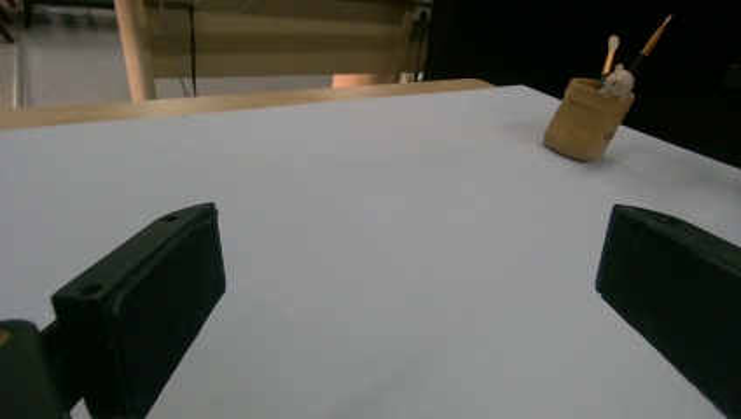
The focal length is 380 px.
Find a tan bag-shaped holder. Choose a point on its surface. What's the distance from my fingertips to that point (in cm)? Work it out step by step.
Where the fingertips would meet: pixel (402, 234), depth ≈ 11.4 cm
Tan bag-shaped holder: pixel (588, 117), depth ≈ 41.5 cm
Ahead = object depth - fingertip depth = 41.5 - 11.4 = 30.1 cm
Right of the fingertips ≈ 23.0 cm
Down from the fingertips ≈ -10.9 cm
Total distance = √(ahead² + right² + down²) = √(30.1² + 23.0² + (-10.9)²) = 39.4 cm
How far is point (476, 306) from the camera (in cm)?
22.0
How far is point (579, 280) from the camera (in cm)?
25.7
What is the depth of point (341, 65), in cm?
183.7
